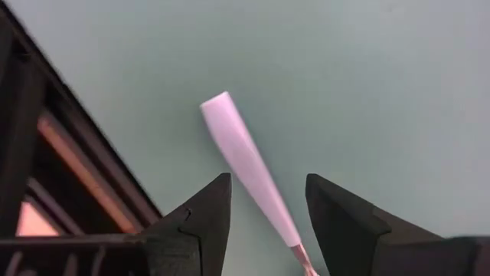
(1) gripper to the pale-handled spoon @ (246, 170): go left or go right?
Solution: Left.
